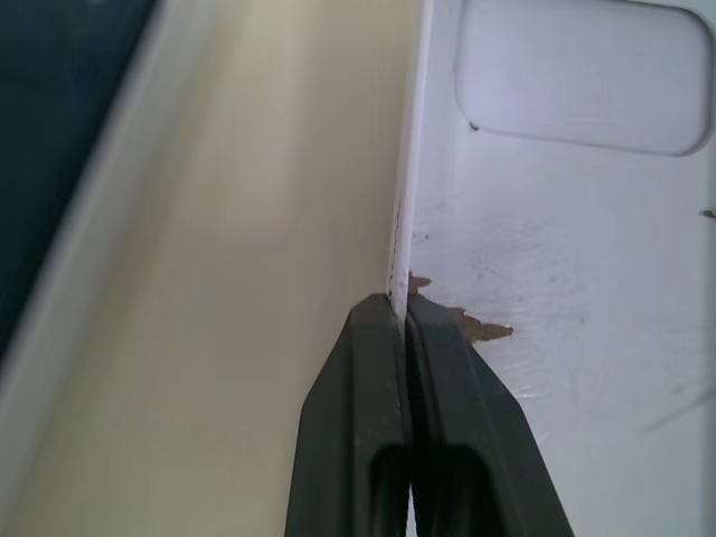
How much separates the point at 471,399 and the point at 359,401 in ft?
0.053

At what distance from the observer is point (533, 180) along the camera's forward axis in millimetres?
120

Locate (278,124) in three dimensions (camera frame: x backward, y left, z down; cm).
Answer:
(-13.1, 2.2, -4.2)

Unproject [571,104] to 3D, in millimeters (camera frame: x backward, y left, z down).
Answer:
(-124, -62, -46)

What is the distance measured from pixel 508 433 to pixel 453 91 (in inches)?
3.66

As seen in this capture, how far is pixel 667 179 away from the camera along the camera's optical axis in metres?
0.126

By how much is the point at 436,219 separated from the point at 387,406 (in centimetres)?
6.4

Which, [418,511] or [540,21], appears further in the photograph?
[540,21]

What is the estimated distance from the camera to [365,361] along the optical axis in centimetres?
6.8

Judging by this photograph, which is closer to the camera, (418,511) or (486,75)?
(418,511)

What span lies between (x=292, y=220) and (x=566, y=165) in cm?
7.8

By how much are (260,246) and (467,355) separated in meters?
0.072

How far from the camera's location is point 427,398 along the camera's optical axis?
0.063 metres

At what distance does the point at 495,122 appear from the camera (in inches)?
4.73

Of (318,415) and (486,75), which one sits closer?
(318,415)

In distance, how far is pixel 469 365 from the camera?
6.9cm

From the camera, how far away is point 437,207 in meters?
0.115

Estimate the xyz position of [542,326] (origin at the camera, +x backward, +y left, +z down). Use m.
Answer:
(-0.112, -0.048, 0.015)

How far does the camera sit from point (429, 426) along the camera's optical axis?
0.060 m

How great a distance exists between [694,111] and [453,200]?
81 mm

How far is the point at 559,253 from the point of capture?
0.116 m
